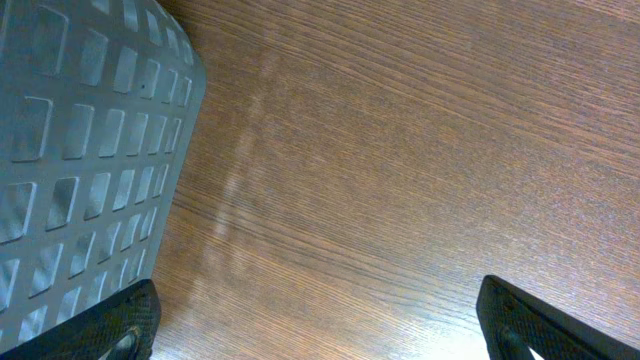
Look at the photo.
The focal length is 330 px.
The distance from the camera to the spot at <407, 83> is 26.9 centimetres.
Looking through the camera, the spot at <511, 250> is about 26.6 centimetres away.
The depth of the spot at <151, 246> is 28.7 centimetres.
